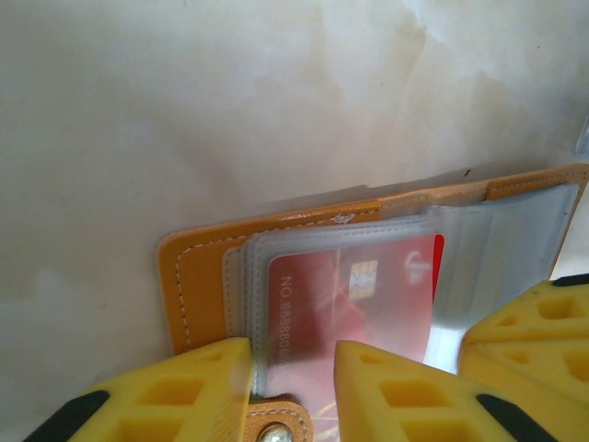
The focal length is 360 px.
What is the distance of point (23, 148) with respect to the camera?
0.062m

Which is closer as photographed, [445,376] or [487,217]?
[445,376]

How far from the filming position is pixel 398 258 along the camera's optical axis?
9.9cm

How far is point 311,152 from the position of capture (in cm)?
8.8

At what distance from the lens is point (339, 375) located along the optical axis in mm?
87

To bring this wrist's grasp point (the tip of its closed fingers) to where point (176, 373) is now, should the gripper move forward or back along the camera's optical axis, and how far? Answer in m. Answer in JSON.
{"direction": "back", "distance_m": 0.023}

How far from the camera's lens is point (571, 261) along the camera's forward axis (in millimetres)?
176

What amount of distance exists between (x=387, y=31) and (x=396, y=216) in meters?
0.047

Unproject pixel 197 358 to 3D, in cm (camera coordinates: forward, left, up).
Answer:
(7.7, 2.0, -2.9)

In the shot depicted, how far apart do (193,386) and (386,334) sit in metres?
0.059

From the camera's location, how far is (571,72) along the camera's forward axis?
12.6cm

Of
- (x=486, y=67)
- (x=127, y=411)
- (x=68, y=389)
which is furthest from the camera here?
(x=486, y=67)

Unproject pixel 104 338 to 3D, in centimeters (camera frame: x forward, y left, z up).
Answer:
(7.9, 4.1, -2.5)

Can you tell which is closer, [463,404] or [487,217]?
[463,404]

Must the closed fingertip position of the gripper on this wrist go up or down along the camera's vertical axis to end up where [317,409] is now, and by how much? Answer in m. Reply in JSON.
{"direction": "down", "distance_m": 0.020}

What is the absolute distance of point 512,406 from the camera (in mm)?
60

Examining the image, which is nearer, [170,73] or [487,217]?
[170,73]

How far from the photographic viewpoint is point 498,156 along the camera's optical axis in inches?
4.81

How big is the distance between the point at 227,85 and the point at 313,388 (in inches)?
3.25

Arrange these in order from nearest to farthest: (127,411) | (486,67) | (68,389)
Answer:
(127,411), (68,389), (486,67)

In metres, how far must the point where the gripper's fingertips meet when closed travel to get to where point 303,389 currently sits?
0.014

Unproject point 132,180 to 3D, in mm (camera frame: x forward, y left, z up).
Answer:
(72, 31, 9)

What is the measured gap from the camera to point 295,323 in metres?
0.092

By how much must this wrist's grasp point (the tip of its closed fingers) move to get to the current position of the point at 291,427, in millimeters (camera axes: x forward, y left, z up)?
(9, 0, -24)

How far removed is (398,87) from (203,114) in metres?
0.052

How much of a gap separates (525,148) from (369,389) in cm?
10.9

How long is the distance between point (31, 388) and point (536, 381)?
11.2 centimetres
